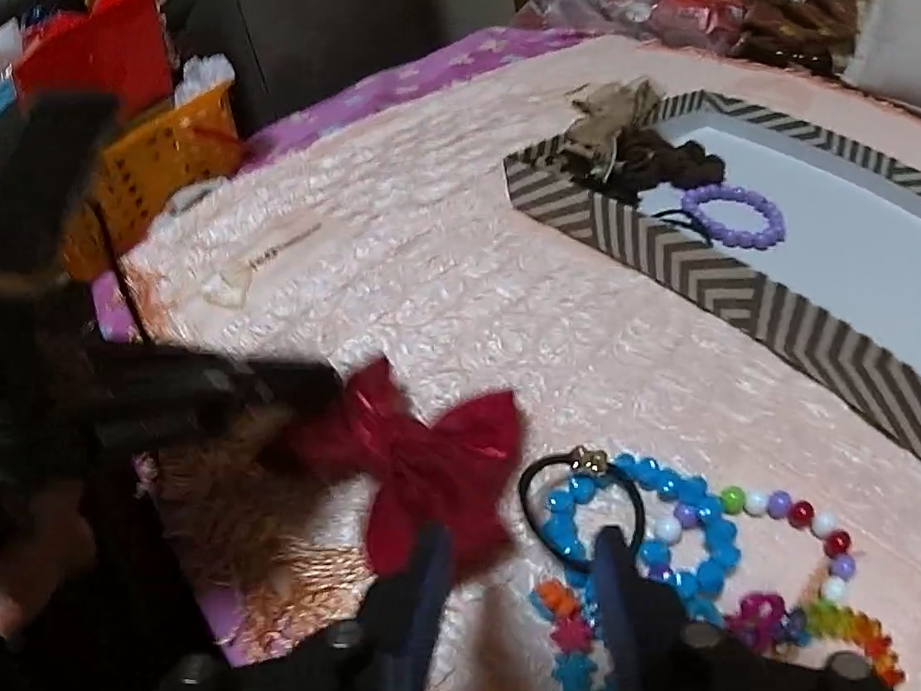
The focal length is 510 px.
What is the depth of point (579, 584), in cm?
15.8
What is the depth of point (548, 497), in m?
0.18
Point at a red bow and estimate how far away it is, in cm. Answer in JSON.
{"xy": [447, 471], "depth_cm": 17.9}
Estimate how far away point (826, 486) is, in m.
0.17
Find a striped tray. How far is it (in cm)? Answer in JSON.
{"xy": [820, 336], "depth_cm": 17.7}
